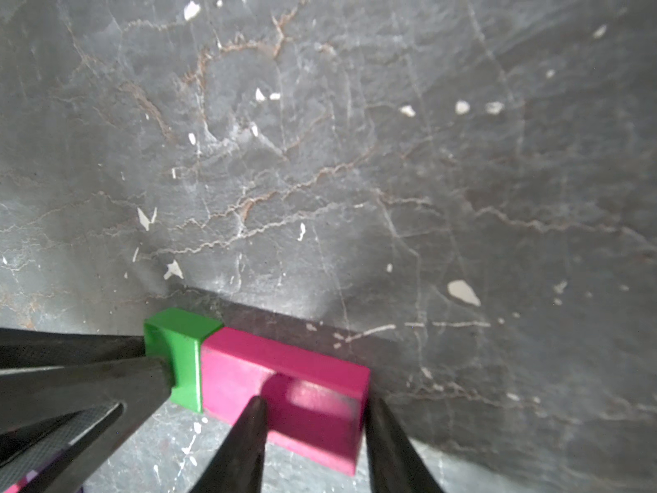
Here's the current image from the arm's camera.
1. For this frame, decide whether the end effector is aligned with the magenta rectangular block seen at column 281, row 366 to within 40 millimeters.
Yes.
2. Camera distance of the magenta rectangular block seen at column 281, row 366?
~92 millimeters.
